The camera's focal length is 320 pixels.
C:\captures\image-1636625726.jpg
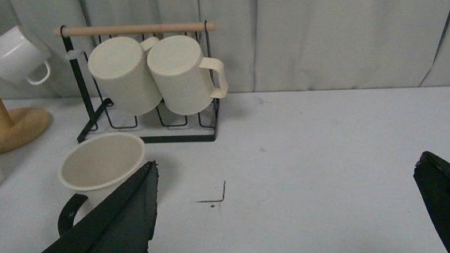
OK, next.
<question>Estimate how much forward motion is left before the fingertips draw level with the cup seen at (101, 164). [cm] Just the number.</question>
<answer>22.6</answer>
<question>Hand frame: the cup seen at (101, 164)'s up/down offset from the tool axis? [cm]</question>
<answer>down: 21.2</answer>
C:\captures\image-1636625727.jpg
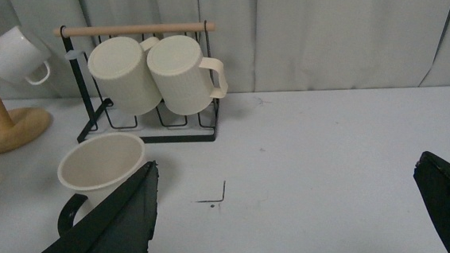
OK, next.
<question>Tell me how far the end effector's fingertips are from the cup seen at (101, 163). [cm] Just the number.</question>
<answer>36.8</answer>
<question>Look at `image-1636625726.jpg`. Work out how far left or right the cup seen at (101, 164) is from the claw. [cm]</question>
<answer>left: 19.7</answer>
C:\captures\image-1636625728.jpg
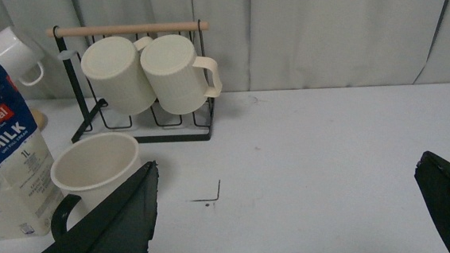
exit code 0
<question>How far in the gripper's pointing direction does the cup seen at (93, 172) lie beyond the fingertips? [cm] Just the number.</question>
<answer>22.1</answer>
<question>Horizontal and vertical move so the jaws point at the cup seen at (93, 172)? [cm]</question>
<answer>left: 20.7; down: 22.1</answer>
